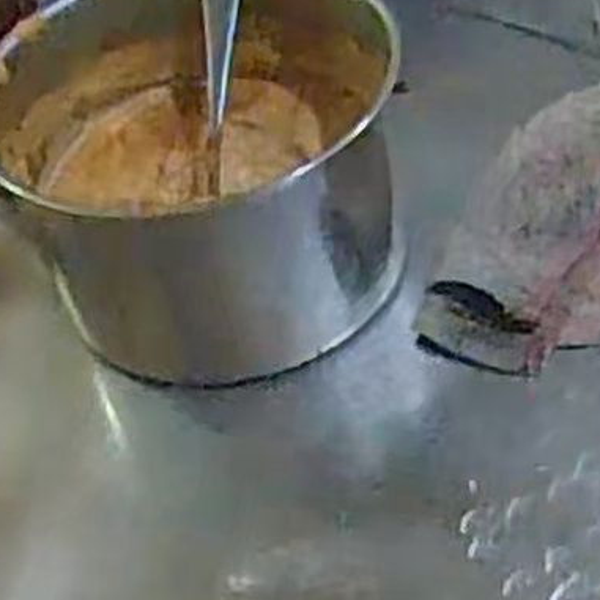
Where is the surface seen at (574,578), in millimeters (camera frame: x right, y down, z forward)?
(109, 111, 479)

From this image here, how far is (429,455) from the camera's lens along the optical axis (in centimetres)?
53.7

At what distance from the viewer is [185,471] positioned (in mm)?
549

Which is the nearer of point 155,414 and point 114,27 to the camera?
point 155,414

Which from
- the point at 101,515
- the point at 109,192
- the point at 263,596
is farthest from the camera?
the point at 109,192

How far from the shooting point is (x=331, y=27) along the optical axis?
634mm

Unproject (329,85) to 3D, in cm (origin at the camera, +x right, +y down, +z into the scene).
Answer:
(1.6, -11.5, 65.3)

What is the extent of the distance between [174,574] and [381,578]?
0.09m

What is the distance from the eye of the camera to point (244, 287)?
0.58m

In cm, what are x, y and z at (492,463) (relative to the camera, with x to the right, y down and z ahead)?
(8.3, 7.1, 52.6)

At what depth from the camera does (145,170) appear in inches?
24.63

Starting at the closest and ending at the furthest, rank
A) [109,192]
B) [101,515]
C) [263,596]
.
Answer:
1. [263,596]
2. [101,515]
3. [109,192]

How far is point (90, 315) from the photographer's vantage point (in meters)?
0.58

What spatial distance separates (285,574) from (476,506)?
84 mm

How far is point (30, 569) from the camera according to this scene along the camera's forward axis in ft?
1.76

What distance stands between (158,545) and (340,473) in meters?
0.08

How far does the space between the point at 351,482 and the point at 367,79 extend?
0.23m

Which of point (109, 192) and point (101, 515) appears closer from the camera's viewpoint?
point (101, 515)

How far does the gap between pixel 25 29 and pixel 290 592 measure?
0.31 metres

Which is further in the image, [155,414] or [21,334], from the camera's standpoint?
[21,334]

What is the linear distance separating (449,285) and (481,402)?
61 mm

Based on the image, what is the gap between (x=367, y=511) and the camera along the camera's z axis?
52.0 centimetres

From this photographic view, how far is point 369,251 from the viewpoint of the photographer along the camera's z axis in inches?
23.36
